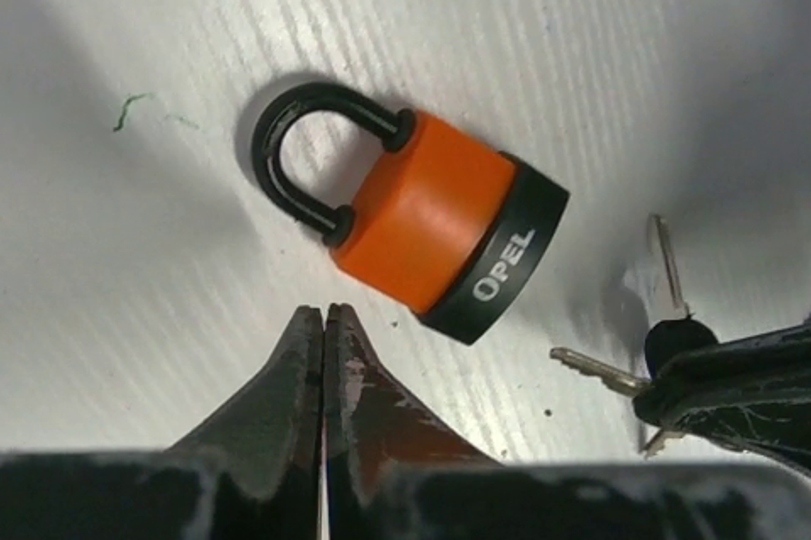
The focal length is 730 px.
[request] Would turning the camera left reduce the error in centring the thin key @ (590, 368)? Return JSON.
[reply] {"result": "no"}
[request] If a crop mistakenly cut the thin key @ (590, 368) out of the photo, which half was removed, right or left? Return JSON.
[reply] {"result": "right"}
[request] Ranked by vertical place in the image, with rank 1 nearest the top edge, which of the thin key @ (590, 368) or the orange padlock has the higher-numbered rank? Return JSON.
[reply] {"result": "the thin key"}
